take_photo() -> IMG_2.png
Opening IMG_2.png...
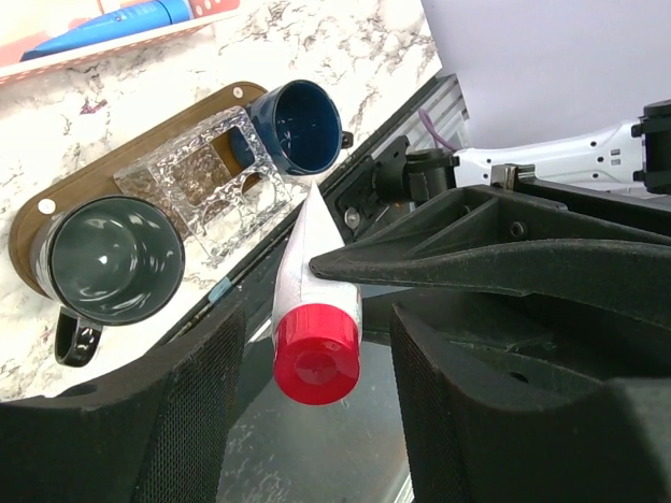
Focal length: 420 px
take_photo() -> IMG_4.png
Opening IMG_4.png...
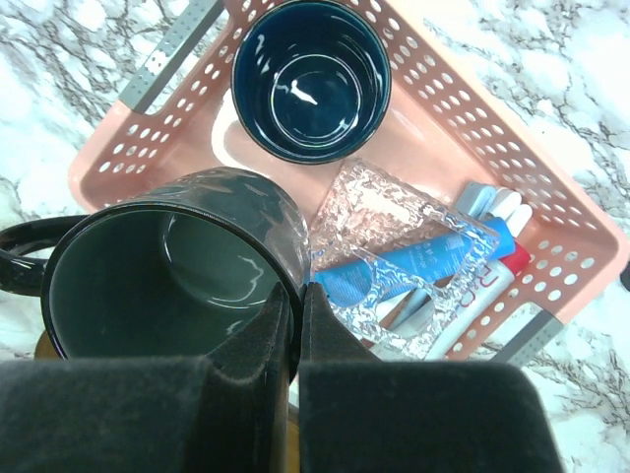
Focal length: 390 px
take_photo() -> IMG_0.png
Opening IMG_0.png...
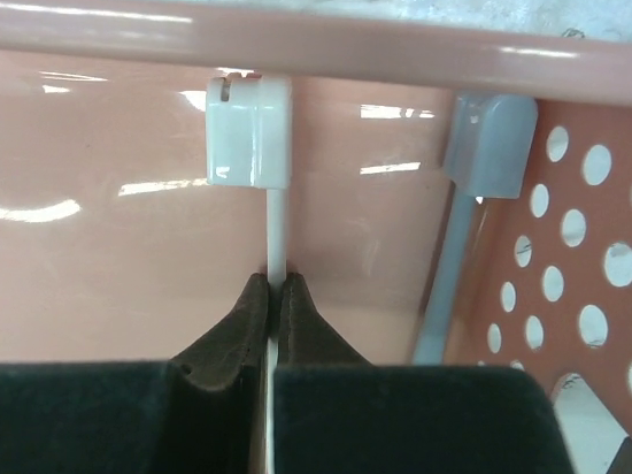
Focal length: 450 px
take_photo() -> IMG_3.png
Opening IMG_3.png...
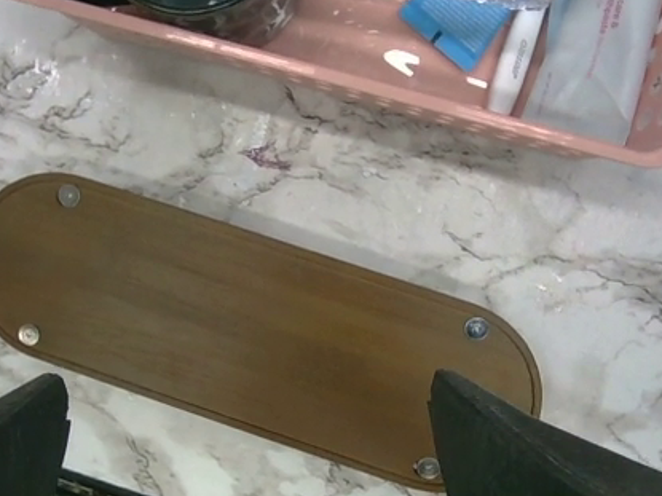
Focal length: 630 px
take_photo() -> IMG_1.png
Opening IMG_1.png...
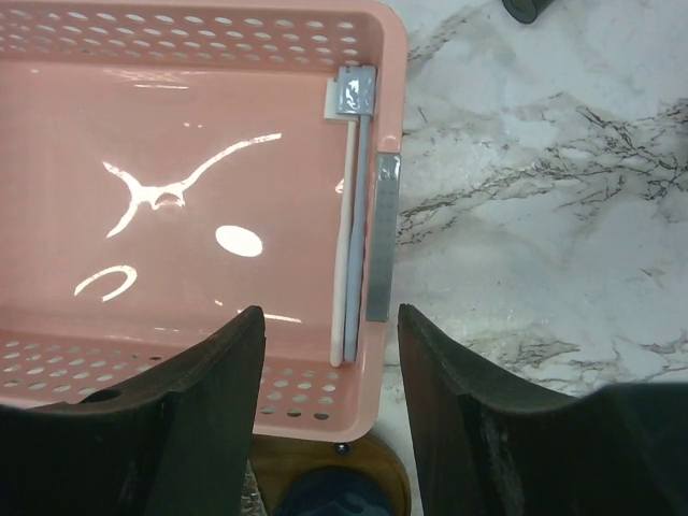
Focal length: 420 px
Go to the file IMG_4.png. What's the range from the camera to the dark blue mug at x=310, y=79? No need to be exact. About 272 mm.
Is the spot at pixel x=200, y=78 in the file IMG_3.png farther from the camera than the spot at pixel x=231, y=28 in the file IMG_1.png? Yes.
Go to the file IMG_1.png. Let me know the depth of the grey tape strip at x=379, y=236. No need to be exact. About 197 mm.
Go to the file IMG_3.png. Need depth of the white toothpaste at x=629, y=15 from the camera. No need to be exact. About 291 mm.
